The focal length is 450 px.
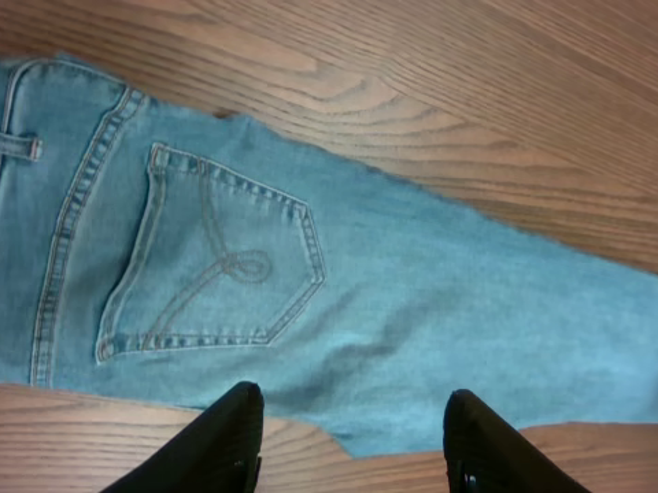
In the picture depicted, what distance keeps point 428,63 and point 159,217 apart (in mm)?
229

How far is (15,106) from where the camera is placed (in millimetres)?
234

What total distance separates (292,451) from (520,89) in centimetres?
36.8

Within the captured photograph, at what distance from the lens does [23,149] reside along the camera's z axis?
0.241 m

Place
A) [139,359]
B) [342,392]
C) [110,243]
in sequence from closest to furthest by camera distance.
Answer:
[110,243] < [139,359] < [342,392]

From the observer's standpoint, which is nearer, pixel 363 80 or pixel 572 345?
pixel 363 80

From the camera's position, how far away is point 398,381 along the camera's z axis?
36.3 cm

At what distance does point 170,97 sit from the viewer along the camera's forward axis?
0.303 metres

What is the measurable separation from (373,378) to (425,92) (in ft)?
0.762

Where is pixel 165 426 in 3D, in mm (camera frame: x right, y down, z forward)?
(-127, 140, 353)

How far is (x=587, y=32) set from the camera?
374 mm

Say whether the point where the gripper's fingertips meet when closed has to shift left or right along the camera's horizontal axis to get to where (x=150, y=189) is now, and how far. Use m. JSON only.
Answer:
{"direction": "left", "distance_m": 0.115}

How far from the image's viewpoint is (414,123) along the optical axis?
0.351 meters

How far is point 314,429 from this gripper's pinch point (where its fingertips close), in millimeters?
320

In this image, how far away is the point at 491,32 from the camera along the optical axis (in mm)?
351

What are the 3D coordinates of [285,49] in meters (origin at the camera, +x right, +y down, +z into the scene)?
(-0.030, -0.138, 0.315)

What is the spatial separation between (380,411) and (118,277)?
0.723ft

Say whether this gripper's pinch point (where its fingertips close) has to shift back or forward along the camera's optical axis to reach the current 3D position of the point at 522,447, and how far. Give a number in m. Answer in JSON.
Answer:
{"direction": "back", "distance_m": 0.030}

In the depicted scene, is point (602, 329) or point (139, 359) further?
point (602, 329)

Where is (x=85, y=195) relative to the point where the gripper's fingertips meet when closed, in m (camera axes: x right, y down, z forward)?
(-0.144, -0.063, 0.168)

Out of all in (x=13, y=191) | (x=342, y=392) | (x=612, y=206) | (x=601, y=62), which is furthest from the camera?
(x=612, y=206)

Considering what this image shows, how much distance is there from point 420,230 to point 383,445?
0.188 m

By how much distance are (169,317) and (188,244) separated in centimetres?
5.2

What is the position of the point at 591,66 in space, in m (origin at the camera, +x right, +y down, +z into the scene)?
(0.235, -0.162, 0.382)

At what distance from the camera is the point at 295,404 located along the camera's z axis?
13.67 inches

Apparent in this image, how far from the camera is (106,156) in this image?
262mm

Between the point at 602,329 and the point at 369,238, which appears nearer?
the point at 369,238
